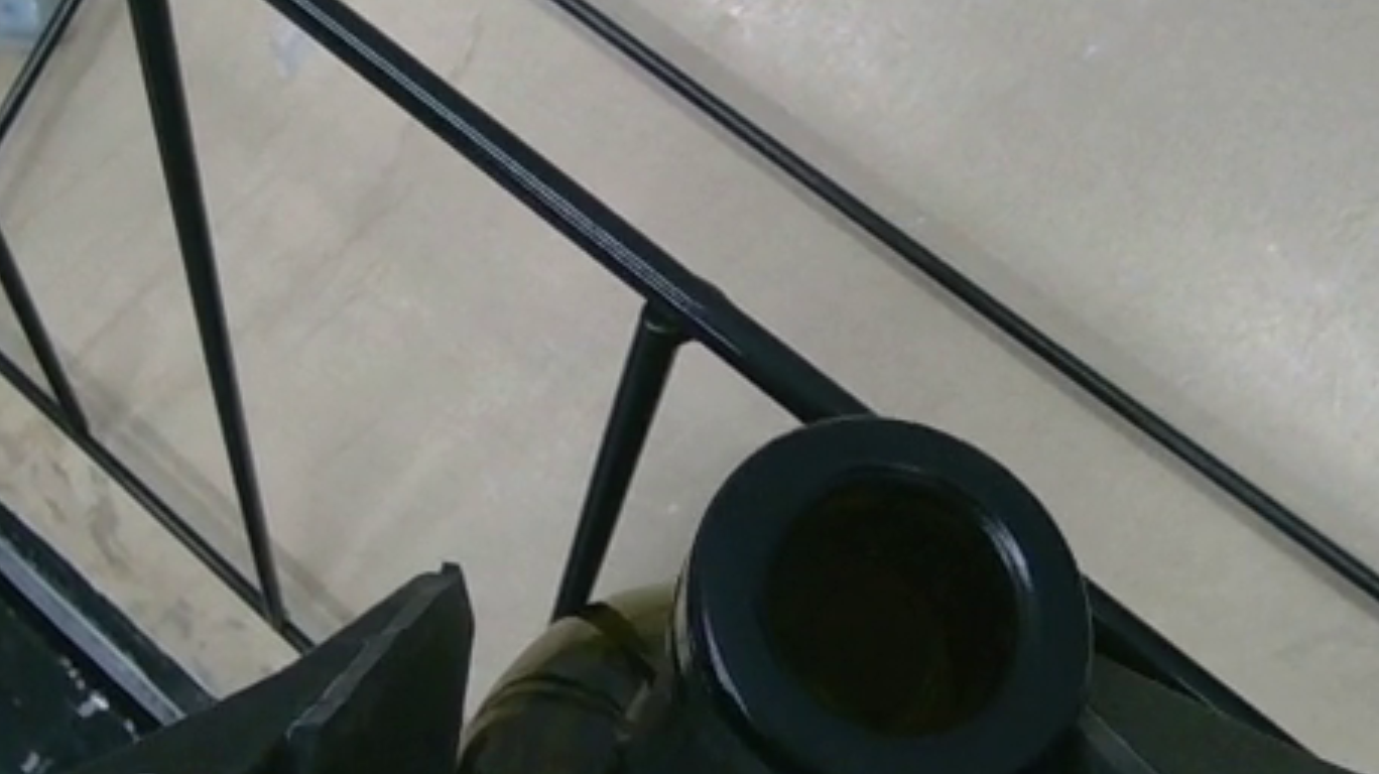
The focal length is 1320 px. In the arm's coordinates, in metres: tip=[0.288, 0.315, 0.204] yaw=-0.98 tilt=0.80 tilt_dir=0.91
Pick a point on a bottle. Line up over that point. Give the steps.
Bottle: pixel (745, 736)
Spot straight below the gripper: (933, 422)
Offset right in the image: about 0.019 m (measured in the arm's xy plane; from this camera angle, the point appears left of the landing spot)
Offset up in the image: about 0.002 m
Image right, in the arm's axes = (cos(yaw), sin(yaw)) = (cos(-0.98), sin(-0.98)) = (0.557, -0.830)
Image up, in the arm's axes = (-sin(yaw), cos(yaw)) = (0.830, 0.557)
Move = offset right * image right + offset up * image up = 0.019 * (0.557, -0.830) + 0.002 * (0.830, 0.557) = (0.012, -0.015) m
Target = tip + move = (0.288, 0.315) + (0.012, -0.015) = (0.300, 0.300) m
Distance to move = sqrt(0.012^2 + (-0.015)^2) = 0.019 m
Lined up already (within 0.02 m)? 0.019 < 0.02, so yes
